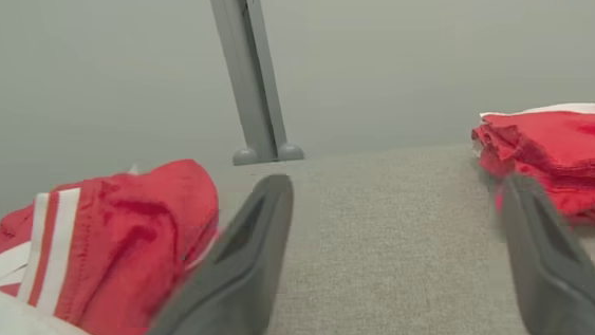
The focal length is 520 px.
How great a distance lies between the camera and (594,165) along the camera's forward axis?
27.2 centimetres

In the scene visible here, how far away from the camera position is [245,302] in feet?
0.27

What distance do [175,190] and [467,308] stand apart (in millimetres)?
153

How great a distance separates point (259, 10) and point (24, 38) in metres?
0.33

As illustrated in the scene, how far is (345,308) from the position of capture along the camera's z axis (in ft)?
0.91

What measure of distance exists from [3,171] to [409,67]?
64.8 cm

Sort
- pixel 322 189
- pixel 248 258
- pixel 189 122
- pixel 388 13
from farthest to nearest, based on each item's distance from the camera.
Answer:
pixel 189 122
pixel 388 13
pixel 322 189
pixel 248 258

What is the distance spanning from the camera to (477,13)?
68.5 cm

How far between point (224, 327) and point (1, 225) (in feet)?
1.29

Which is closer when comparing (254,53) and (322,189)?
(322,189)

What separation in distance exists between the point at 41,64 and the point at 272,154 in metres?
0.35

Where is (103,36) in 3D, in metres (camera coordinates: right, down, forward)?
(-0.270, -0.186, 0.779)

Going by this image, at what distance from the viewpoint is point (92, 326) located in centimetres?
21.7

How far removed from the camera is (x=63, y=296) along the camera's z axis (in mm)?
216

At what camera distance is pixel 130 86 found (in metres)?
0.81

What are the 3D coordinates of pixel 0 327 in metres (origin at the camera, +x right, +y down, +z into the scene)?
(-0.099, 0.053, 0.195)

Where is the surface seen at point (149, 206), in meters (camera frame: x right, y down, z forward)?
(-0.061, 0.016, 0.233)

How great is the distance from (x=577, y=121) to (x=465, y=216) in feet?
0.38

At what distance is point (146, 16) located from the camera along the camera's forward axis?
2.498 feet

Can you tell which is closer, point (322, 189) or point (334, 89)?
point (322, 189)

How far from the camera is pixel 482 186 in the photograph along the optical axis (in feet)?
1.21

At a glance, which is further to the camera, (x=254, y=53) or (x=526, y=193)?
(x=254, y=53)

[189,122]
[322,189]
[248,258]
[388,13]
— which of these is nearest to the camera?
[248,258]
